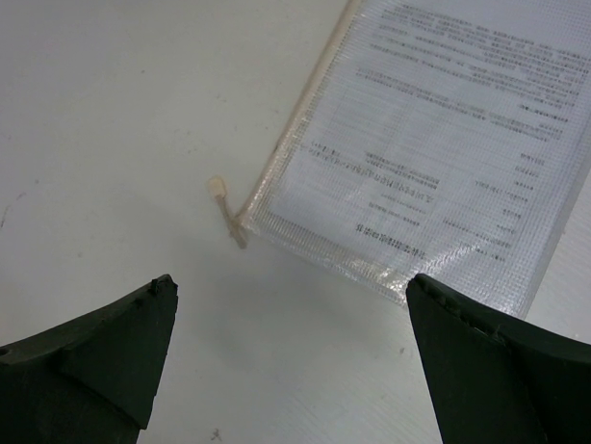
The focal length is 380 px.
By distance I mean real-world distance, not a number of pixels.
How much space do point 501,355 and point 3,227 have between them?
17.56 inches

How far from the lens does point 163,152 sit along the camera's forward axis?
0.356m

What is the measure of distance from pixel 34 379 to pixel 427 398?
286 mm

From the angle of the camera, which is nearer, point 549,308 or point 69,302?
point 549,308

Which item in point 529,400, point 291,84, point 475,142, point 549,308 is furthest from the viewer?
point 291,84

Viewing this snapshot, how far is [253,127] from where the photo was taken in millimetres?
344

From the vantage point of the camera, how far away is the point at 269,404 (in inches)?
12.05

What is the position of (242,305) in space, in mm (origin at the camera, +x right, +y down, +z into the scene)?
(-45, 71, 322)

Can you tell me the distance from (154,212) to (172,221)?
21 mm

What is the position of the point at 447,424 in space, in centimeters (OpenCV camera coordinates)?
(4.5, 6.0, 11.2)

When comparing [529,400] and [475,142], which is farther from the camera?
[475,142]

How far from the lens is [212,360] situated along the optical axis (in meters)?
0.319

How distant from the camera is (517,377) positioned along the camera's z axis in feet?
0.248

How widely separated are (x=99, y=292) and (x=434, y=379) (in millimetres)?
319

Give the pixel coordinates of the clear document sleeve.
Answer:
[435, 153]

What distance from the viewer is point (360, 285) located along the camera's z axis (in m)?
0.308

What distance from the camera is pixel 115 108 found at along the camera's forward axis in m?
0.372

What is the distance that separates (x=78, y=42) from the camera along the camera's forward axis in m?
0.391
